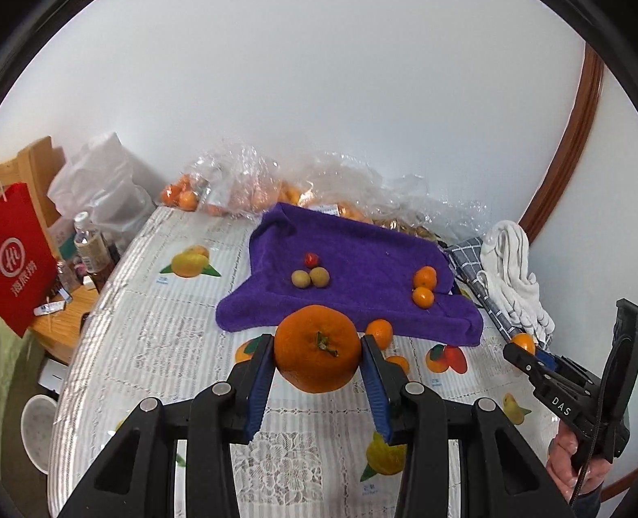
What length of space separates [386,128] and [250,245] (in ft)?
1.198

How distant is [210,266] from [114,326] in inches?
6.22

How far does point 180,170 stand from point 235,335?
1.432 feet

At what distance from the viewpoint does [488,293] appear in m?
0.419

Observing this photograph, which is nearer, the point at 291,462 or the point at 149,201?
the point at 291,462

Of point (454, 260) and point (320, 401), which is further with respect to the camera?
point (454, 260)

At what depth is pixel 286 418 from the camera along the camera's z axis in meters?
0.204

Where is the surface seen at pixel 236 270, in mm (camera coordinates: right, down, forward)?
(-115, 15, 334)

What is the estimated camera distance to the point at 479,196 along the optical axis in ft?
1.838

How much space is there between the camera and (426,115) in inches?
17.13

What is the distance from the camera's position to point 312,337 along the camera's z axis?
0.101m

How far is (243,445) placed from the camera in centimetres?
17.1

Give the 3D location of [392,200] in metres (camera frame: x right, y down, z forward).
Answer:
(0.150, -0.122, 0.488)

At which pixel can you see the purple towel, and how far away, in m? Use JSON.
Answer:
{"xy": [354, 280], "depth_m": 0.377}

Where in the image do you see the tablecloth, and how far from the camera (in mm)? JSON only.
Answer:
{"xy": [159, 345], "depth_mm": 219}

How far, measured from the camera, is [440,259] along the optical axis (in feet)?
1.485

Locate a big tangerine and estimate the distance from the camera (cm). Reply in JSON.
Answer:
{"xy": [317, 348], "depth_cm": 9.9}

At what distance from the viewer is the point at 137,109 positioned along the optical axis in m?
0.372

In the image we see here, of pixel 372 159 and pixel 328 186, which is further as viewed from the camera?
pixel 372 159

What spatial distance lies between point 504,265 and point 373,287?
1.030 feet
